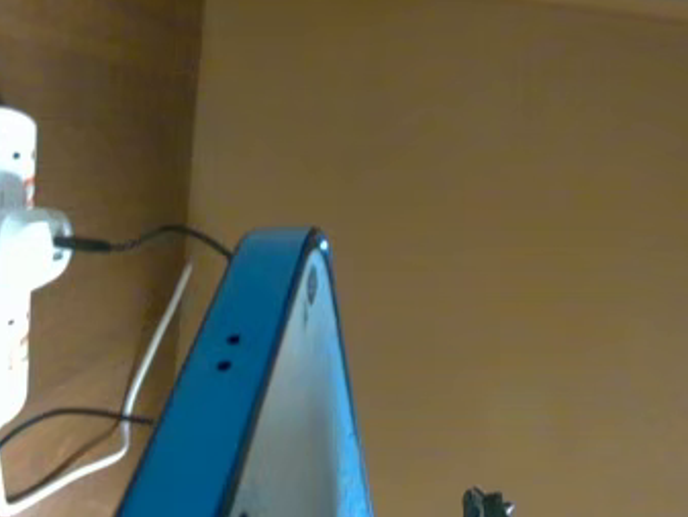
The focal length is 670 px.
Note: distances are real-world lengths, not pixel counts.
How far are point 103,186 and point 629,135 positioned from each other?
538 mm

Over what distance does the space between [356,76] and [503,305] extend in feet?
1.02

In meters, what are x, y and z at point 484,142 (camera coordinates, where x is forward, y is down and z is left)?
(0.744, -0.129, -0.158)

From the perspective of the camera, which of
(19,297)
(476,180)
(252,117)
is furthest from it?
(252,117)

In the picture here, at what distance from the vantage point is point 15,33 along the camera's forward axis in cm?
45.3

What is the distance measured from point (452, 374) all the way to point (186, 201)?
377 mm

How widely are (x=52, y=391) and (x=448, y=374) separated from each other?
0.42 meters

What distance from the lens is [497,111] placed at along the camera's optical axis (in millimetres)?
741

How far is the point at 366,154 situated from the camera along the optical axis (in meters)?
0.77

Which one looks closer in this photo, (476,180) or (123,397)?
(123,397)

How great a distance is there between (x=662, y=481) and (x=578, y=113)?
42.5cm

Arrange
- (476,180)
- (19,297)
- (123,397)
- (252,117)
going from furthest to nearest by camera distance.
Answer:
(252,117), (476,180), (123,397), (19,297)

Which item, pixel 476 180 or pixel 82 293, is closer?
pixel 82 293

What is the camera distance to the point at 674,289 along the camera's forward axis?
27.84 inches

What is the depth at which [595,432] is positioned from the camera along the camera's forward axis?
734 millimetres

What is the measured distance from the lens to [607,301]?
0.72 m

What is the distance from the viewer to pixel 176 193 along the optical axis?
0.78 m

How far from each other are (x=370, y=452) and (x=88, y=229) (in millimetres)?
414

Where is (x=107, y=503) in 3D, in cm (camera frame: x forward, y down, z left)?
(69.4, 25.9, 25.0)

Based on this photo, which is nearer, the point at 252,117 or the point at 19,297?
the point at 19,297

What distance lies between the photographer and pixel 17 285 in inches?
15.75

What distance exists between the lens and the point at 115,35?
1.927 feet

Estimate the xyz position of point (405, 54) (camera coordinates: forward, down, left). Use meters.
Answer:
(0.761, -0.230, -0.070)
